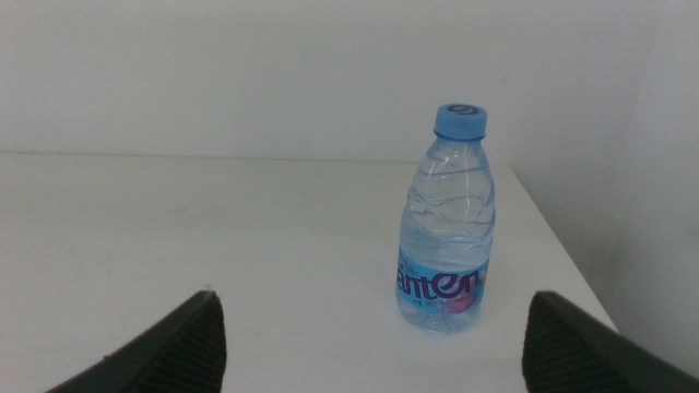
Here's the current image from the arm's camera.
**Question:** Is the bottle more than 10 cm in width?
A. Yes
B. No
**Answer:** B.

**Question:** Estimate the physical length of the bottle from the picture.
A. 17 cm
B. 11 cm
**Answer:** A.

**Question:** Does the blue cap surpass 1 cm in width?
A. Yes
B. No
**Answer:** A.

**Question:** Estimate the camera's range to the bottle.
A. 12 cm
B. 33 cm
C. 20 cm
D. 7 cm
**Answer:** B.

**Question:** What's the distance between the bottle @ [448, 223] and the blue cap @ [462, 118]?
A. 2 cm
B. 4 cm
C. 1 cm
D. 7 cm
**Answer:** D.

